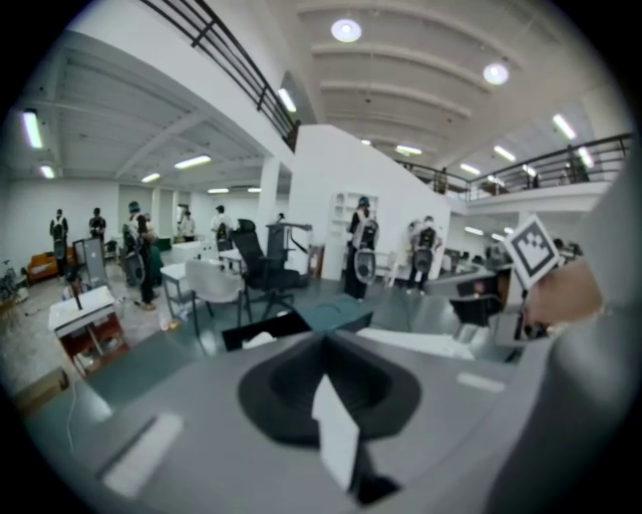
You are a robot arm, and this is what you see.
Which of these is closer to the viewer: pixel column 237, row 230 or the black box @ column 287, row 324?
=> the black box @ column 287, row 324
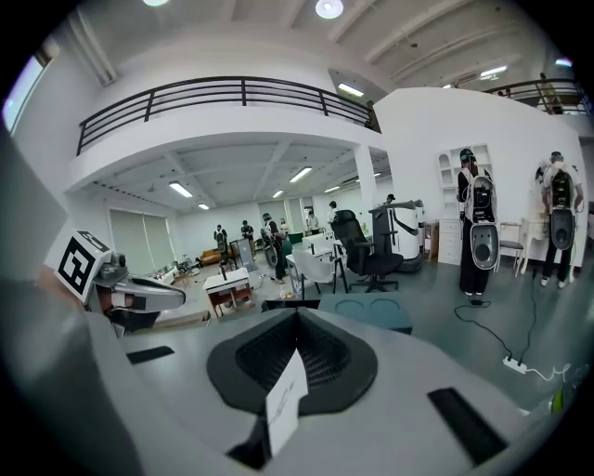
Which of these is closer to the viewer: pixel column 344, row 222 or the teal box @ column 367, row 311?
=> the teal box @ column 367, row 311
